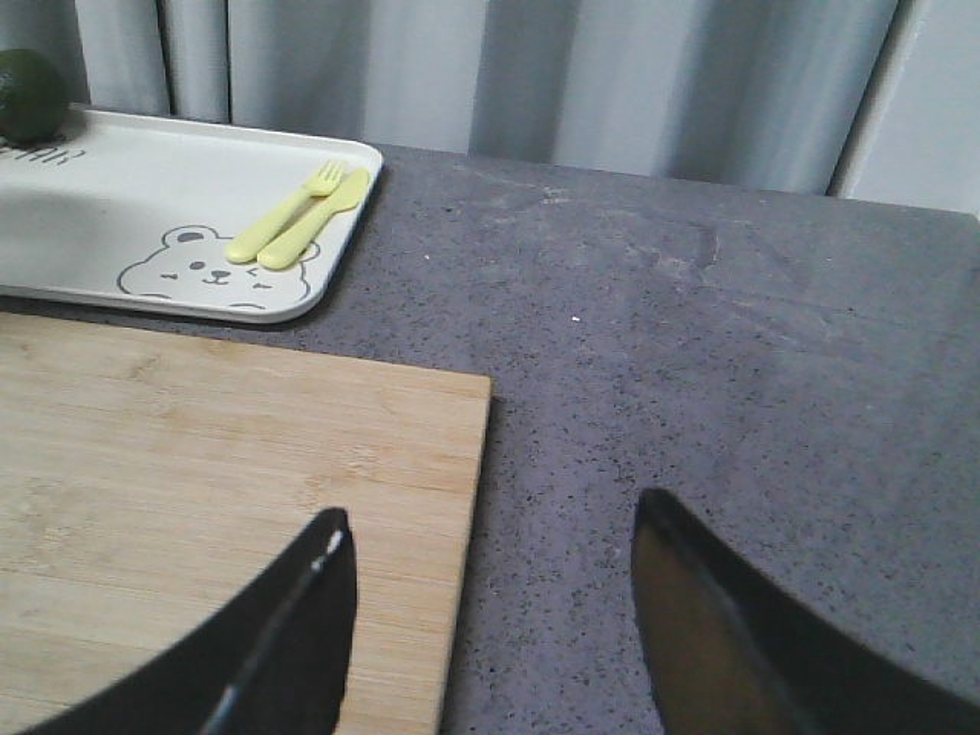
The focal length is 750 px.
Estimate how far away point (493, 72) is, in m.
0.67
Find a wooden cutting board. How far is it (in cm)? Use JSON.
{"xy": [169, 460], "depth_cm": 33.3}
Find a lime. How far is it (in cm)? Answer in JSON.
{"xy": [32, 84], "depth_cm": 57.7}
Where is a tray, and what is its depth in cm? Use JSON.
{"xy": [120, 213], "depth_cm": 52.9}
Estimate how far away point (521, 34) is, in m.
0.65
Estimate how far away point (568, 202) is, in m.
0.62
